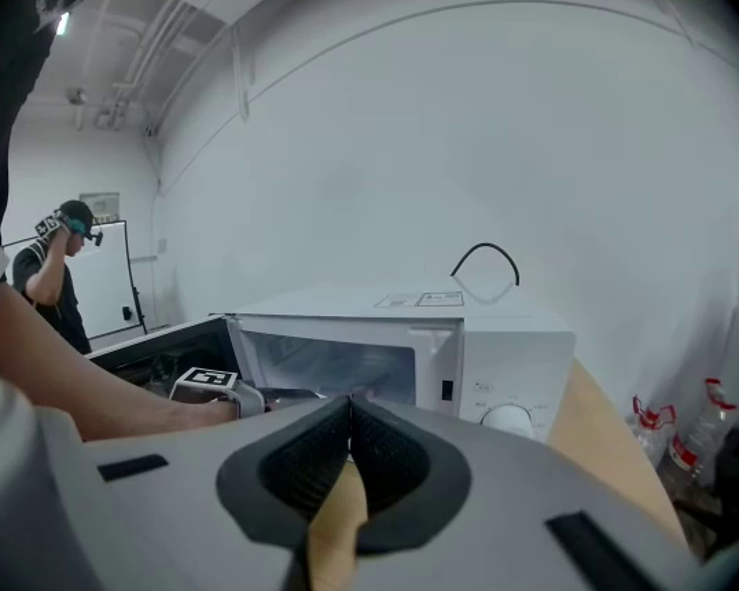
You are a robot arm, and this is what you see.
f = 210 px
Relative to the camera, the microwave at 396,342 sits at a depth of 0.187 m.
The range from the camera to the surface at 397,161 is 0.635 m.
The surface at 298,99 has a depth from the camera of 0.698 m.
